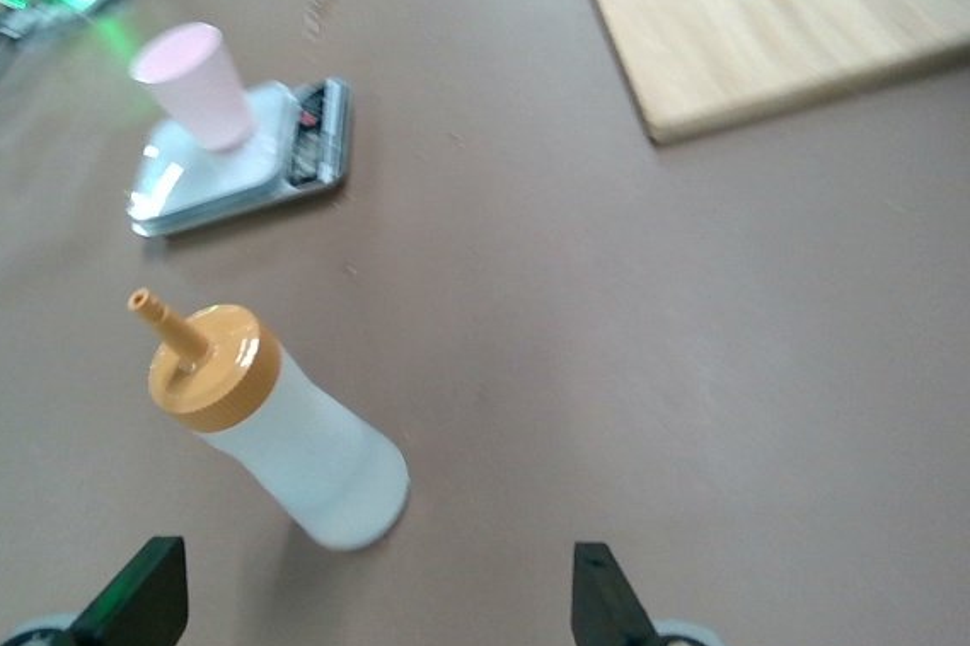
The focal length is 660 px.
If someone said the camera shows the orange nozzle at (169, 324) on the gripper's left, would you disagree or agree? agree
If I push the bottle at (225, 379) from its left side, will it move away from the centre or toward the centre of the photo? toward the centre
